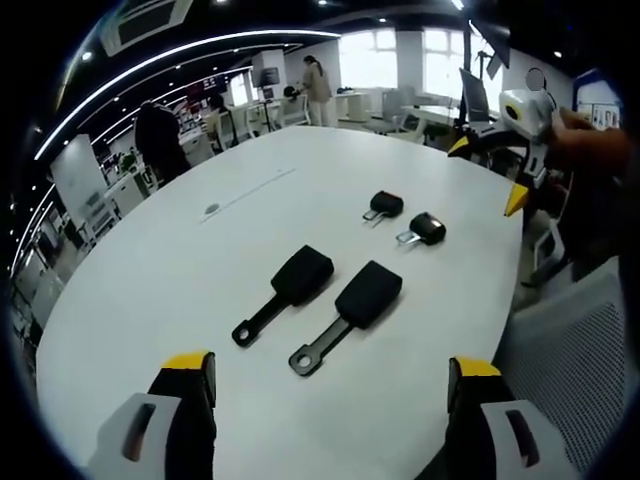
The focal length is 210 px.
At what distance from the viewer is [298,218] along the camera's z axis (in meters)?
0.38

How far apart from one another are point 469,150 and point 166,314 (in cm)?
53.4

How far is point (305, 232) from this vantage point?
349 mm

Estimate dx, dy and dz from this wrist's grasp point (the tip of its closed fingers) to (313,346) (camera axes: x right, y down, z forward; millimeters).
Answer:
(-21, 38, 100)

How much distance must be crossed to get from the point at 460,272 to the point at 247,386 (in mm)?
314

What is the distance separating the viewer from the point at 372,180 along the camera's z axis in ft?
1.49

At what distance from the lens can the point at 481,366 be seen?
0.08m

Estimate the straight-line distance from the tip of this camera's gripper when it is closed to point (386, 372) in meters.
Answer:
0.11

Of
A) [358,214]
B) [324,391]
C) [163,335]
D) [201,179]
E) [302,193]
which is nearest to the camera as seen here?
[324,391]

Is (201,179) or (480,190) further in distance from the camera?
(201,179)

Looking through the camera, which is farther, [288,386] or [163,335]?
[163,335]

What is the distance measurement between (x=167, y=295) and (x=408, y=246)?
0.40 metres

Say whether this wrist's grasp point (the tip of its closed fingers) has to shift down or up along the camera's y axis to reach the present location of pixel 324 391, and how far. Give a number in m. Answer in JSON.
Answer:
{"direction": "down", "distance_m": 0.078}

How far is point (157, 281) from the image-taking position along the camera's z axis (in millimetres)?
302

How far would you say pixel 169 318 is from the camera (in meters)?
0.25

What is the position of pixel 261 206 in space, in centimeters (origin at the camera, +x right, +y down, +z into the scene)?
(-14.2, -10.5, 41.9)

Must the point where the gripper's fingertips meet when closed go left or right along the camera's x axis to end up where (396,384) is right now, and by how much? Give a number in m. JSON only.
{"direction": "right", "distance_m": 0.065}

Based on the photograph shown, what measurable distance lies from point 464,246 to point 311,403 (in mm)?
315

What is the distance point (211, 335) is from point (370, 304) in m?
0.20

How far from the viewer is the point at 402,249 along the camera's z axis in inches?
12.07

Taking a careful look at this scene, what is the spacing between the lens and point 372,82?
116.52 inches

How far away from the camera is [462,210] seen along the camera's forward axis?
36.3 centimetres

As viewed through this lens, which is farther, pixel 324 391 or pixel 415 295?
pixel 415 295

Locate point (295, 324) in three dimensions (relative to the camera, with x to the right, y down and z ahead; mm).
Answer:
(-41, 80, 241)

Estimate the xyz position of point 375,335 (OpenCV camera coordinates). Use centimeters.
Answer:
(5.1, 8.8, 22.3)

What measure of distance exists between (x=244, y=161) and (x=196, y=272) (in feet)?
1.58

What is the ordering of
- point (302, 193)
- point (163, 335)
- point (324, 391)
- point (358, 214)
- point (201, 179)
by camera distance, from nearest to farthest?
1. point (324, 391)
2. point (163, 335)
3. point (358, 214)
4. point (302, 193)
5. point (201, 179)
